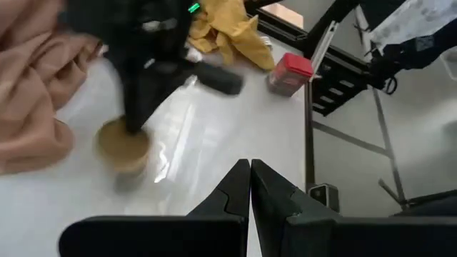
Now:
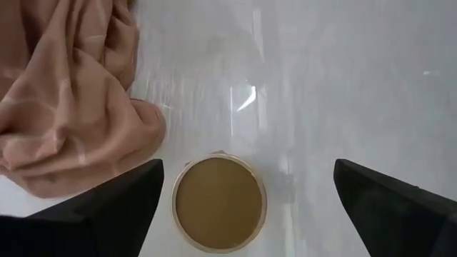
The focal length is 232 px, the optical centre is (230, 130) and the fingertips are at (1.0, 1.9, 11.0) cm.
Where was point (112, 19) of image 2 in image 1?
[71, 62]
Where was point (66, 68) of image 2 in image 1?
[15, 75]
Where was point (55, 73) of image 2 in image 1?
[3, 75]
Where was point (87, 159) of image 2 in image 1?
out of view
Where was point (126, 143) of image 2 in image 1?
[31, 147]
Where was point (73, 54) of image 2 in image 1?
[26, 70]
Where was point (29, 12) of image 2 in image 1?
[11, 32]
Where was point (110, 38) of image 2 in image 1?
[62, 72]
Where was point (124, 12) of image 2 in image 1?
[82, 61]
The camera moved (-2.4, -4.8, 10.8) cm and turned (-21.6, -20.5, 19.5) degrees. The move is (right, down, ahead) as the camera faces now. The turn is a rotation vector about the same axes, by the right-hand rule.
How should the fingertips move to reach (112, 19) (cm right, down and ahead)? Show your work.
Same point in image 1: (71, 62)
Lens distortion: small
With the camera's turn undone = (71, 62) rotated by (21.6, 20.5, -19.5) degrees = (132, 21)
Disparity in x = 132 - 112 = 20 px
Pixels from centre = 132 - 230 = -98 px
Depth = (focal length · move right - pixels from centre · move ahead) / disparity = (232 · (-2.4) - (-98) · 10.8) / 20 = (-556.8 - (-1058.4)) / 20 = 501.6 / 20 = 25.1 cm
Right of the camera ≈ -12.9 cm
Down from the camera ≈ -12.2 cm
Offset = (right, down, depth) - fingertips = (-12.9, -12.2, 25.1) - (1.0, 1.9, 11.0) = (-13.9, -14.1, 14.1) cm
Would closing now pinch that exact spot? no
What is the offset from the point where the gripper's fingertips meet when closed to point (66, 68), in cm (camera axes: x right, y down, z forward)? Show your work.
Same point in image 1: (15, 75)
Lens distortion: small
With the camera's turn undone = (15, 75) rotated by (21.6, 20.5, -19.5) degrees = (104, 54)
Disparity in x = 104 - 66 = 38 px
Pixels from centre = 104 - 230 = -126 px
Depth = (focal length · move right - pixels from centre · move ahead) / disparity = (232 · (-2.4) - (-126) · 10.8) / 38 = (-556.8 - (-1360.8)) / 38 = 804 / 38 = 21.2 cm
Right of the camera ≈ -15.2 cm
Down from the camera ≈ -5.7 cm
Offset = (right, down, depth) - fingertips = (-15.2, -5.7, 21.2) - (1.0, 1.9, 11.0) = (-16.2, -7.6, 10.2) cm
Would closing now pinch that exact spot? no
